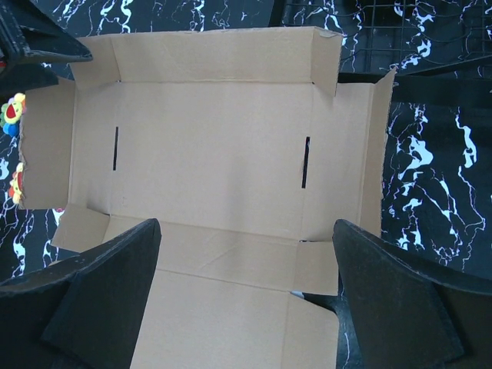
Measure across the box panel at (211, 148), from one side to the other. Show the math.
Actual span ~ 17.9 cm
Edges: (204, 226), (217, 83)
Span in the image = sqrt((217 - 204)**2 + (226 - 83)**2) = 144 px
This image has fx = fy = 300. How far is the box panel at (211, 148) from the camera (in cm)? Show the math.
Distance from the camera = focal length * actual span / span in the image = 300 * 17.9 / 144 = 37.3 cm
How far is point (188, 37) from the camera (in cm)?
34.0
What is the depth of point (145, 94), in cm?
39.7
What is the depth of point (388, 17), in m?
0.417
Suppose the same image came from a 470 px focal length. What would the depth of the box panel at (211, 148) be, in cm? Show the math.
Distance from the camera = focal length * actual span / span in the image = 470 * 17.9 / 144 = 58.4 cm
